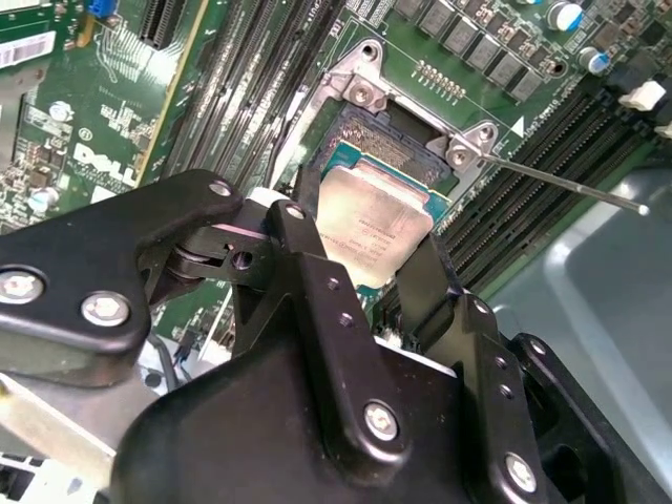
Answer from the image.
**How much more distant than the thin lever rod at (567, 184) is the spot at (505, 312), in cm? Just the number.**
8.0

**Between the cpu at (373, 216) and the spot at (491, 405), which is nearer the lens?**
spot at (491, 405)

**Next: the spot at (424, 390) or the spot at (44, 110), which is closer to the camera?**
spot at (424, 390)

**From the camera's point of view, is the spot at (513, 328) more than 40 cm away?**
no

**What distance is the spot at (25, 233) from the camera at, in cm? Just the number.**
6.5

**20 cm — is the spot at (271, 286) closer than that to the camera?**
yes

